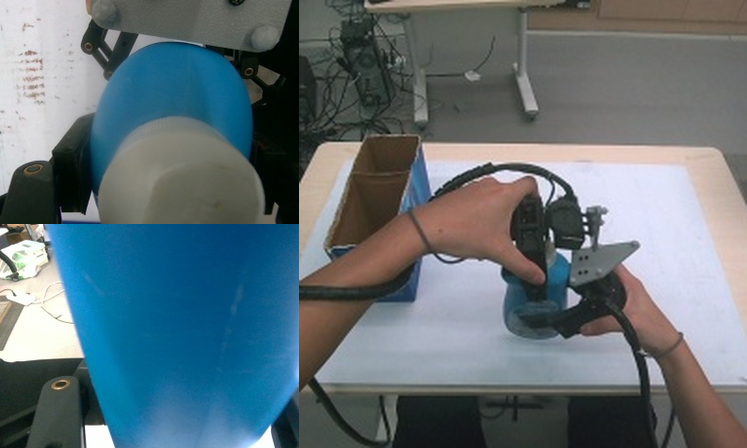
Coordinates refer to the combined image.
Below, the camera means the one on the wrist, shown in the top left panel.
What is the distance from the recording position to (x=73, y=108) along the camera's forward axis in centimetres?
29.6

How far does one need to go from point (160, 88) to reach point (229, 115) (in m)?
0.026

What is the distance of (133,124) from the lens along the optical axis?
0.072 m

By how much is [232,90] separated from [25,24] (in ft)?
0.968

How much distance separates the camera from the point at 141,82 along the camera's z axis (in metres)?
0.076

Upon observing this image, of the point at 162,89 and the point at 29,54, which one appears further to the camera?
the point at 29,54

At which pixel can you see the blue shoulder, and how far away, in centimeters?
(174, 95), 7.4 centimeters

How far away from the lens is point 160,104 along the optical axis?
73 mm

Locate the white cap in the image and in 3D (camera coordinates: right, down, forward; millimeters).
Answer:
[182,180], at (8, 16, 51)

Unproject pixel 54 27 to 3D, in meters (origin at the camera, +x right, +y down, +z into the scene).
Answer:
(-0.128, -0.113, 0.276)

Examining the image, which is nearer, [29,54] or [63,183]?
[63,183]

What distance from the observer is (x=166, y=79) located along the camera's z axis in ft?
0.250

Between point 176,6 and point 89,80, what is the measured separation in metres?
0.230

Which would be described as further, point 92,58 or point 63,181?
point 92,58

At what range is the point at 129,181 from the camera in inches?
2.10

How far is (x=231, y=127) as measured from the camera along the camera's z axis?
3.01 inches

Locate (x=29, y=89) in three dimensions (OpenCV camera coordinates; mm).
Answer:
(-169, -32, 288)

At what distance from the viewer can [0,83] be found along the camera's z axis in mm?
284
